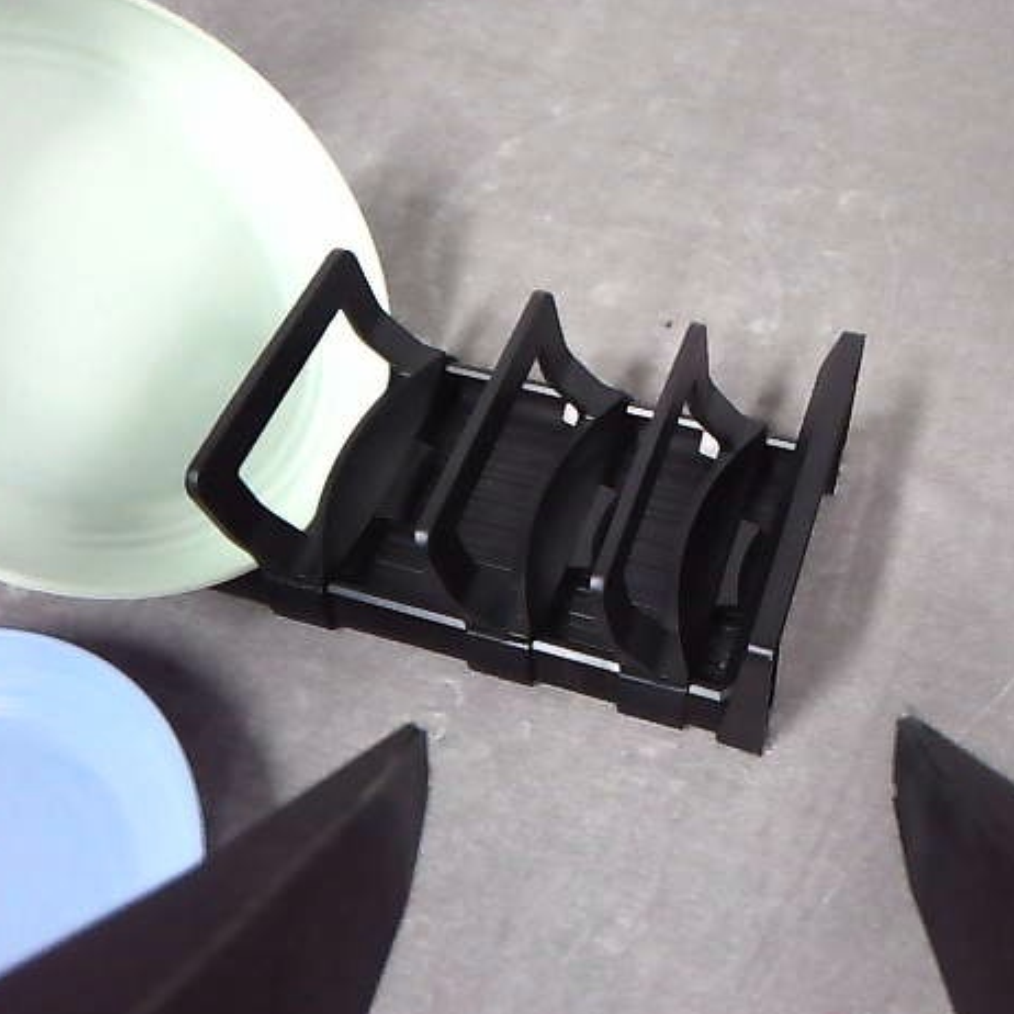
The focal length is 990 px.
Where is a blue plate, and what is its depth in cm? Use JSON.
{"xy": [64, 784], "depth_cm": 32.9}
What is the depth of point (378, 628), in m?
0.351
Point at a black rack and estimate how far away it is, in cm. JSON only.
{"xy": [573, 536], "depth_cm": 35.9}
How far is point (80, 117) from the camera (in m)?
0.334
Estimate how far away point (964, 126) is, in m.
0.479
